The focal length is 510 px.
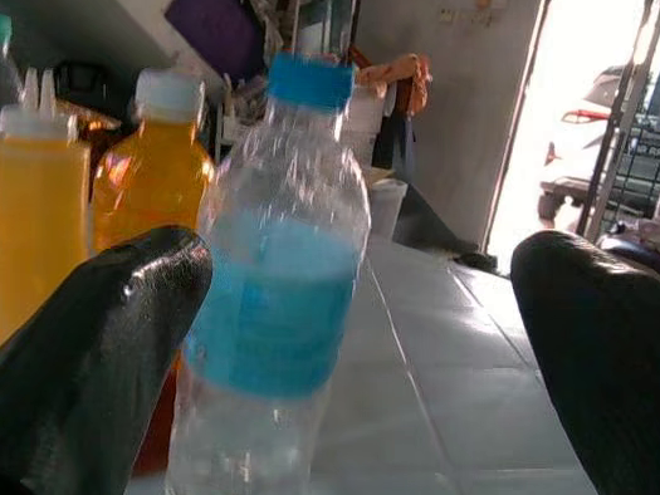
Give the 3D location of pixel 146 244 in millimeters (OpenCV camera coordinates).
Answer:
(-30, -1, 83)

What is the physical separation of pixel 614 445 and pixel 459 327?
0.432 m

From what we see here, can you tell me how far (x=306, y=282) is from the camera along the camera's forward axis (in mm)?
167

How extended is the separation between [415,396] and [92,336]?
0.334 m

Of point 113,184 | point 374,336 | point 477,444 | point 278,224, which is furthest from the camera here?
point 374,336

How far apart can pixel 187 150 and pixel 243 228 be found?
0.079m

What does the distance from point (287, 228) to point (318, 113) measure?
0.041 m

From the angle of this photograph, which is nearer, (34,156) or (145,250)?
(145,250)

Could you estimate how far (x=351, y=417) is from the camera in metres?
0.331

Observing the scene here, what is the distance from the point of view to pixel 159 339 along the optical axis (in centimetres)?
7.8

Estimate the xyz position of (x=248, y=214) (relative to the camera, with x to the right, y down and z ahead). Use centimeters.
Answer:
(-2.8, -1.1, 17.0)

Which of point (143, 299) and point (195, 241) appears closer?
point (143, 299)

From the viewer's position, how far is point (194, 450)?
0.203m

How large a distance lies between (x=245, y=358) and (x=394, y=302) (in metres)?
0.360

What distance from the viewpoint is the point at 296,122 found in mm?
170

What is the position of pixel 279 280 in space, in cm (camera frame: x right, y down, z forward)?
(-1.7, 1.1, 16.7)

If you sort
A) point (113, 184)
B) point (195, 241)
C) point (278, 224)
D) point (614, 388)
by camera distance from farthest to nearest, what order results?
point (113, 184) → point (278, 224) → point (195, 241) → point (614, 388)

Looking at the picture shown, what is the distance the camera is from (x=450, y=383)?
15.41 inches

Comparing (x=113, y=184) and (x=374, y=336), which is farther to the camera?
(x=374, y=336)

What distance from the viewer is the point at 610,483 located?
74 mm

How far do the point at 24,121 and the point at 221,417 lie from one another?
18.0 cm

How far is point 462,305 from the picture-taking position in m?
0.545

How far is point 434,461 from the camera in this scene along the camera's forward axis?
30.4cm
